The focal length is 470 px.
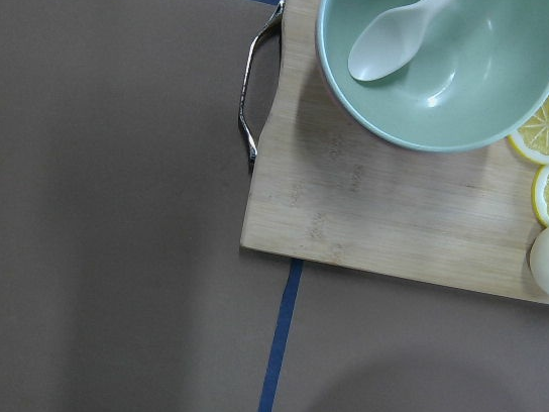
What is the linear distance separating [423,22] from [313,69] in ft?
0.256

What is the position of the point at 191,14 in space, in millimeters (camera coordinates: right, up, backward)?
(-58, 134, -326)

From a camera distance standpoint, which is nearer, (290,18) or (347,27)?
(347,27)

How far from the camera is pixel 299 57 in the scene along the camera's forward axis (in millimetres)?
317

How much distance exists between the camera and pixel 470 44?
29.1 centimetres

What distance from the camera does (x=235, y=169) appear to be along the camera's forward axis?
1.089 ft

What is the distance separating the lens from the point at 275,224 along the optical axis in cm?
32.4

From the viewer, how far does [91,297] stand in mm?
335

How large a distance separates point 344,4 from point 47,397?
1.086ft

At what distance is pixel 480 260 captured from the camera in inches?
12.90

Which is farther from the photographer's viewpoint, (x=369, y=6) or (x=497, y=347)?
(x=497, y=347)

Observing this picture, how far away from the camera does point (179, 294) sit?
0.336 meters

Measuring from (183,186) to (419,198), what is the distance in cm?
16.6

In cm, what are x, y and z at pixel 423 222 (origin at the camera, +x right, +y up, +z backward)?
(10.5, -1.2, -32.5)

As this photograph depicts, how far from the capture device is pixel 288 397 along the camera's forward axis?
1.117 feet

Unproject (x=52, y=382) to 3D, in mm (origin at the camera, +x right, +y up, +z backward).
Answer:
(-157, -125, -338)

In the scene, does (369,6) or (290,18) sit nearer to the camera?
(369,6)

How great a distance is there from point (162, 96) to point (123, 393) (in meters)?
0.212

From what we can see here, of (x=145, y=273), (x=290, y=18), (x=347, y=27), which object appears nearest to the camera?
(x=347, y=27)

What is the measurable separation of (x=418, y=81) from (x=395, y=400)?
0.745 ft

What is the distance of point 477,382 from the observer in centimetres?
34.1

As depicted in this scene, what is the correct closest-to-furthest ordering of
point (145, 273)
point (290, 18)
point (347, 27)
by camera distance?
point (347, 27) < point (290, 18) < point (145, 273)

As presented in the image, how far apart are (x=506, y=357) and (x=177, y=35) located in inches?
13.09
